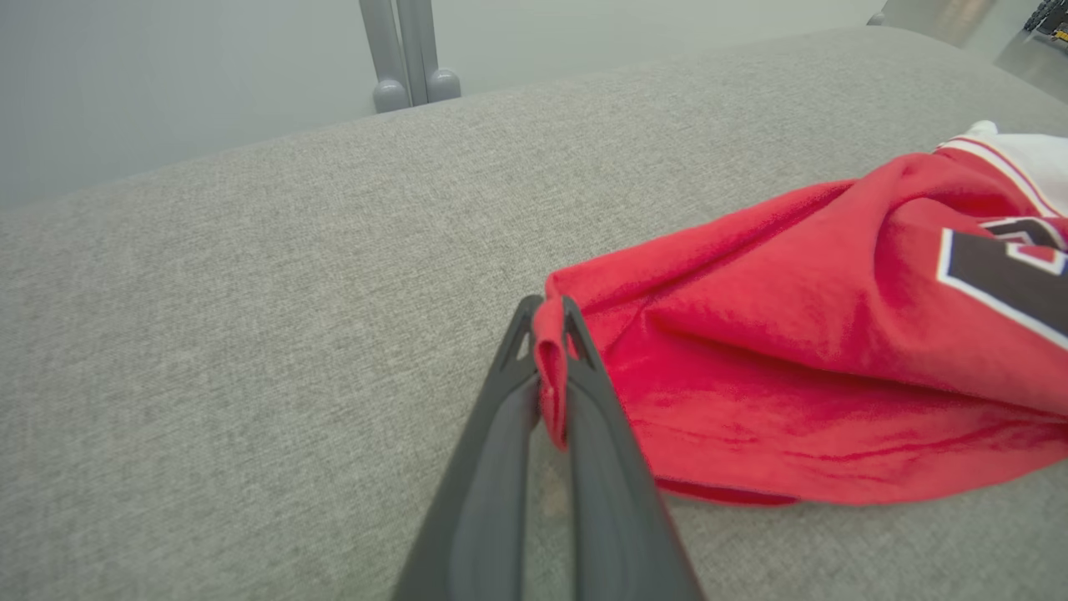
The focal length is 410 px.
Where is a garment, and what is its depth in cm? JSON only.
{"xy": [828, 330], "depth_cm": 11.3}
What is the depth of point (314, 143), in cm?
20.1
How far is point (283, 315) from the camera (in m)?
0.135
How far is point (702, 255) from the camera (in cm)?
13.9
